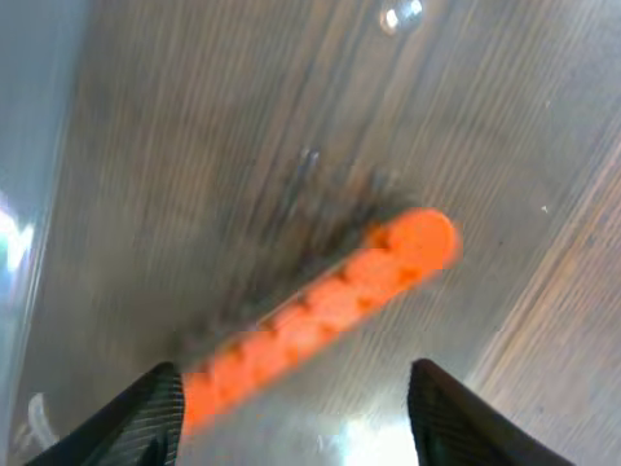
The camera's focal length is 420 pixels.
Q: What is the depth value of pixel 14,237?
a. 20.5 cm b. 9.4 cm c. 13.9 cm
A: c
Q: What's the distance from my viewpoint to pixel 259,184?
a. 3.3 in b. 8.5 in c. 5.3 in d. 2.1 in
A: c
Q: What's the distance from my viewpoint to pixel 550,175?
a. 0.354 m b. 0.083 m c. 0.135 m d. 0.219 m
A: c
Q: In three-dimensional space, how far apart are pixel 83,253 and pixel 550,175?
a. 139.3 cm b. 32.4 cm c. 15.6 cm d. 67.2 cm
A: c
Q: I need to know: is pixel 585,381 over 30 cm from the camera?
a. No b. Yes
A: a
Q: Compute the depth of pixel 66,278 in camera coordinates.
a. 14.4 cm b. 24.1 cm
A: a
